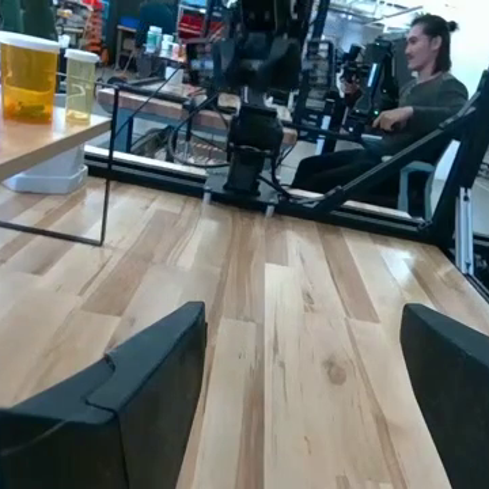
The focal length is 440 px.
| end effector approach offset of the white cap located at [23, 41] (cm) | 27.7 |
| EE-frame vertical error the white cap located at [23, 41] (cm; count up as positive) | 9.1 |
| sideways move to the white cap located at [23, 41] (cm; positive means left) | 20.6 |
